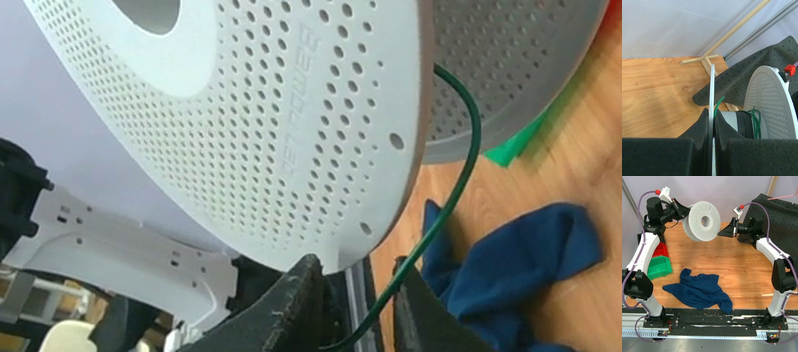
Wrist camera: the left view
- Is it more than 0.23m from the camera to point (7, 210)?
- yes
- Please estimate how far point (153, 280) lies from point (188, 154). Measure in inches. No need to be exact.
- 17in
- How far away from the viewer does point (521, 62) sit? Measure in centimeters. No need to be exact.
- 16cm
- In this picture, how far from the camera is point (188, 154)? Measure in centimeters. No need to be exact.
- 19cm
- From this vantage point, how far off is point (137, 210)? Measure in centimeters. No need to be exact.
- 96cm
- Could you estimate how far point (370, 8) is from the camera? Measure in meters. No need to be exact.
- 0.10m
